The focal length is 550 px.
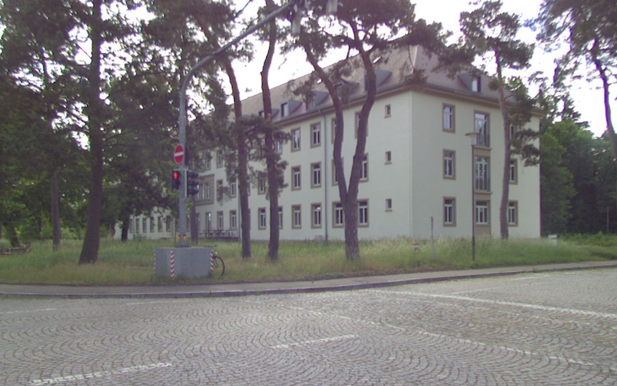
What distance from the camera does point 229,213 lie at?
61.1m

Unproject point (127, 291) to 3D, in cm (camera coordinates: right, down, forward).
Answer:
(-523, 277, 1563)

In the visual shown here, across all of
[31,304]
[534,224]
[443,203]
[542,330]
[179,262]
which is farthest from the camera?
[534,224]

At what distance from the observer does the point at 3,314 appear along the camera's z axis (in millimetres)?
11030

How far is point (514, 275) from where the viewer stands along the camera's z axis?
833 inches

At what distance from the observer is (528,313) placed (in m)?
11.1

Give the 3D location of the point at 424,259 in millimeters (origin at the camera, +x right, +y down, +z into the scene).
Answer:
(4584, 2565, 21998)

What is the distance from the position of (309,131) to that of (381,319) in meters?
40.6

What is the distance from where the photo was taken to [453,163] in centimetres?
4324

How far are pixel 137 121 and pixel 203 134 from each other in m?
3.92

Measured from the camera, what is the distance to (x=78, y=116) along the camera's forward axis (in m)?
21.6

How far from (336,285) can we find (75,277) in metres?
8.48

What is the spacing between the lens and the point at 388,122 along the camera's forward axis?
42213 mm

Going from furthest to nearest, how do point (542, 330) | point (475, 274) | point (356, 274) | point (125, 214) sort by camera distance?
point (125, 214), point (475, 274), point (356, 274), point (542, 330)

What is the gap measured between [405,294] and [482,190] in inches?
1260

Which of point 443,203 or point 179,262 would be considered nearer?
point 179,262

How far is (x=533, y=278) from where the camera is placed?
2048 centimetres

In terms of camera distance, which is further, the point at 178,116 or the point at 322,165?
the point at 322,165

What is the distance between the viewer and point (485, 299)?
1341 centimetres

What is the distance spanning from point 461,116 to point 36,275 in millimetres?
34136

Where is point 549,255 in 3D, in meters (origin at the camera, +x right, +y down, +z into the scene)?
(11.78, 2.99, 27.35)

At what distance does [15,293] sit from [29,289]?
779 millimetres

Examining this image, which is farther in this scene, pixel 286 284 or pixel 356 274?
pixel 356 274
